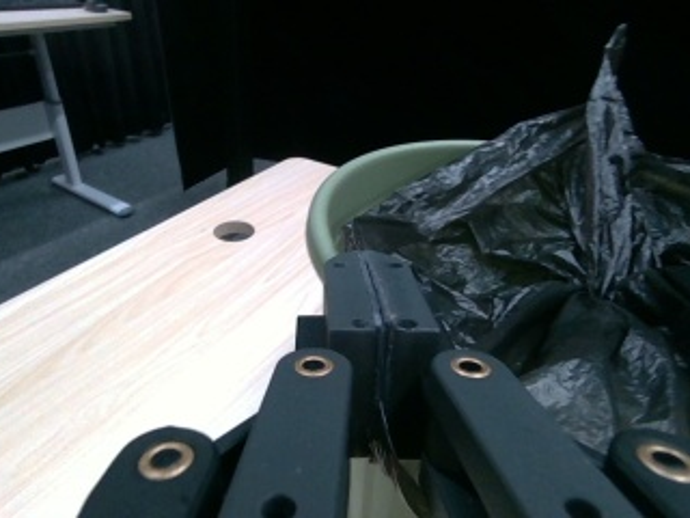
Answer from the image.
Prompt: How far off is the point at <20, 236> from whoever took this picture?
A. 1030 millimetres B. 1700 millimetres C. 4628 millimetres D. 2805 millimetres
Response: B

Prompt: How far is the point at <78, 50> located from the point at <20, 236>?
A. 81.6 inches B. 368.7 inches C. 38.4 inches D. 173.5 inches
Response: C

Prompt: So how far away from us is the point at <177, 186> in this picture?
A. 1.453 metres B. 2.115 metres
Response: B

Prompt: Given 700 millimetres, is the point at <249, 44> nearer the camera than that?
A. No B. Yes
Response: A

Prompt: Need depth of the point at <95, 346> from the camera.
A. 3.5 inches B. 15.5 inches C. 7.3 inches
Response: B

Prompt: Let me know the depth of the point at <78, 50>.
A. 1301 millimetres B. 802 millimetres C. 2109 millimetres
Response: C

